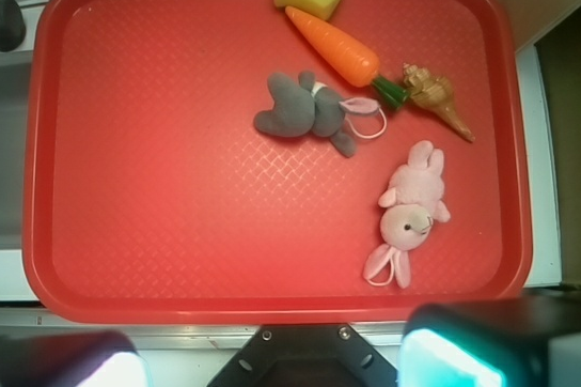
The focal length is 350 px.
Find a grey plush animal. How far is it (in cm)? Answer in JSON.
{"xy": [303, 110], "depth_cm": 24.8}
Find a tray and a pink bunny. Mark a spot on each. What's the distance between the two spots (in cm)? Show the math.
Tray: at (167, 238), depth ≈ 28.4 cm
Pink bunny: at (411, 211), depth ≈ 25.2 cm
Offset in the image plane ≈ 18.6 cm
Depth offset = 28.4 − 25.2 = 3.2 cm
Total distance = √(offset in the image plane² + depth offset²) = √(18.6² + 3.2²) = 18.9 cm
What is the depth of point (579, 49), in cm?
26.2
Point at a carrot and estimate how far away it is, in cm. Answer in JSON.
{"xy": [336, 48], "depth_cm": 27.0}
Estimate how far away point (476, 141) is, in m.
0.290
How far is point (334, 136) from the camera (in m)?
0.277
